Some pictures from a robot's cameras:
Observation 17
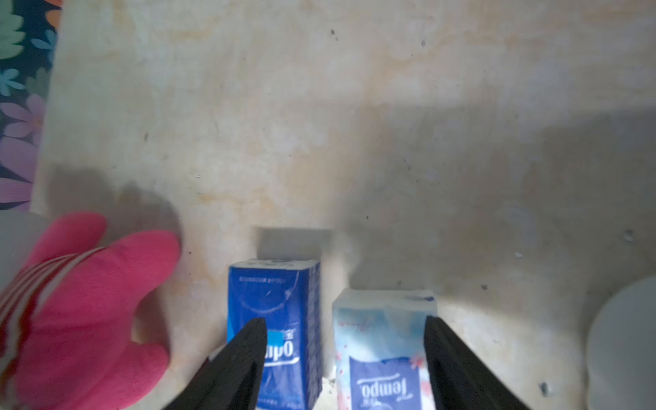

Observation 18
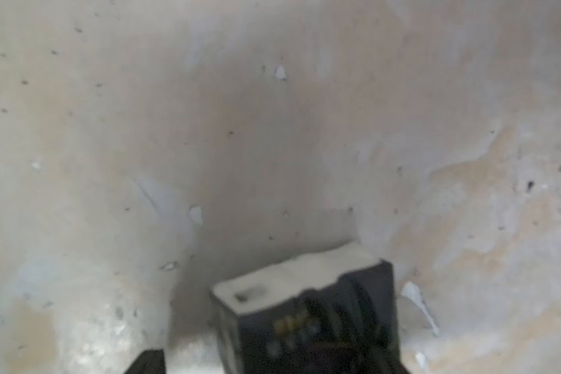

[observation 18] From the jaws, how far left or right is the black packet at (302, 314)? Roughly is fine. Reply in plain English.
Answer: Estimate: 1 cm to the right.
